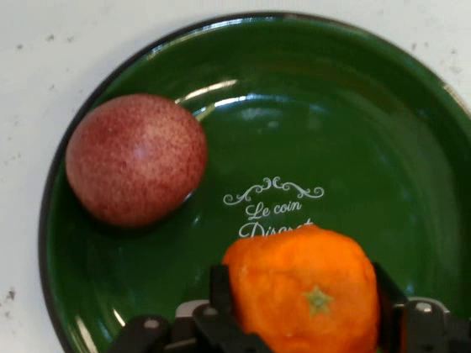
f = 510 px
> Which direction, right or left, gets the speckled red fruit at x=137, y=153 over to the green plate at x=335, y=134?
right
> Is the speckled red fruit at x=137, y=153 too wide to fit in the gripper, which opens to 8 cm? Return a boolean.
false
